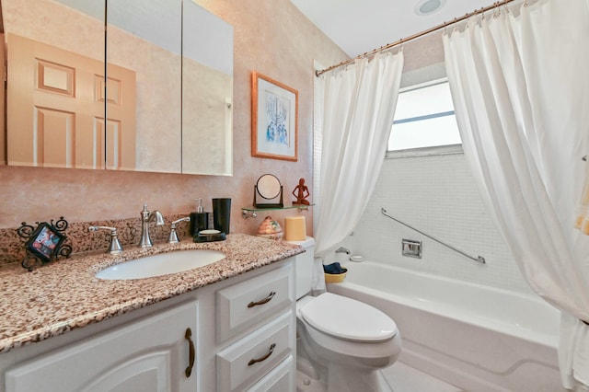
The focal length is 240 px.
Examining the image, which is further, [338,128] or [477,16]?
[338,128]

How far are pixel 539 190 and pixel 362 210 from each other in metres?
0.91

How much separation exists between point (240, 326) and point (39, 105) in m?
1.02

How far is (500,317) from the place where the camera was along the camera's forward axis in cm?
180

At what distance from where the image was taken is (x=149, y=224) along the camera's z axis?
1.07 meters

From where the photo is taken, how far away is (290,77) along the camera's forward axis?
184cm

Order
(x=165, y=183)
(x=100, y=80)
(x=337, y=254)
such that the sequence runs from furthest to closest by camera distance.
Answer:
1. (x=337, y=254)
2. (x=165, y=183)
3. (x=100, y=80)

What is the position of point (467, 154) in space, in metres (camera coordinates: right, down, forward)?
(0.95, -0.23, 1.30)

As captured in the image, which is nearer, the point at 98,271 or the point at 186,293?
the point at 186,293

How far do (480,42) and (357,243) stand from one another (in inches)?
76.1

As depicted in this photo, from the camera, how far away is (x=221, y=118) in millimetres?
1350

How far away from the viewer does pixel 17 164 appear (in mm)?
789

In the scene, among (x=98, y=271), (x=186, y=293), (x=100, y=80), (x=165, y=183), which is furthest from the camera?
(x=165, y=183)

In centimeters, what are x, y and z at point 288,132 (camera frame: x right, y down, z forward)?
(-5, -48, 182)

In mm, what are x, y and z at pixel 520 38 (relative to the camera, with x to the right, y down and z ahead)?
(1118, -781, 1174)

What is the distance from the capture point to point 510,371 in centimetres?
127

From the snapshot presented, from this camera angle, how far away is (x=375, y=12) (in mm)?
1835

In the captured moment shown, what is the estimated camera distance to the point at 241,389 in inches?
31.3

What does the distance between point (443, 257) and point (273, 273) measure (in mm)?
1882

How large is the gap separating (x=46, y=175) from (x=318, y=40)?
2105 millimetres

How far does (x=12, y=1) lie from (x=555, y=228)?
7.24 feet

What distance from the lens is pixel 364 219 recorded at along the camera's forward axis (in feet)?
8.51

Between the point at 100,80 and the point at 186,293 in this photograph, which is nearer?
the point at 186,293
